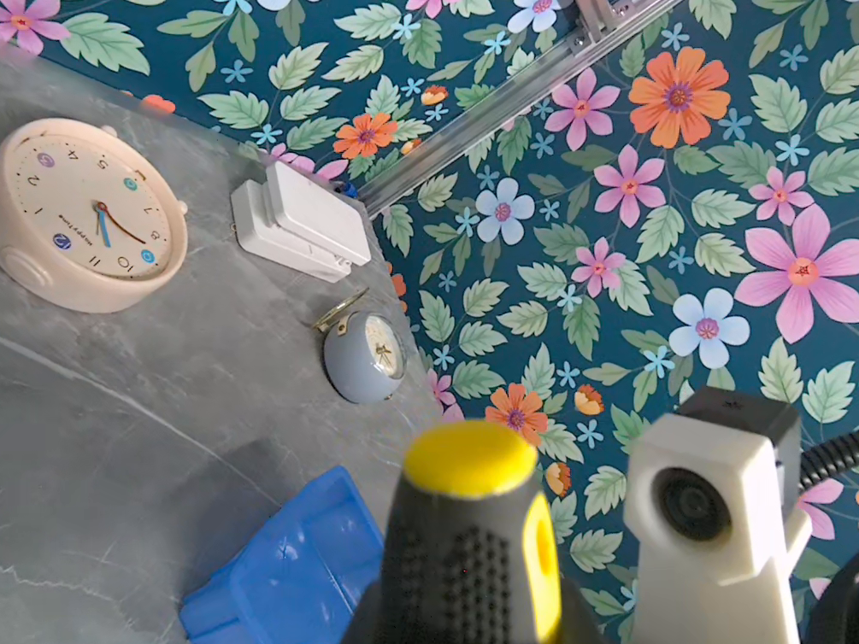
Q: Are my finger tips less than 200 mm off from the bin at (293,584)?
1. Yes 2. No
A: 2
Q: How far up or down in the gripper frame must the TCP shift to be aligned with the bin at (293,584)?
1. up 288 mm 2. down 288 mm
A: 2
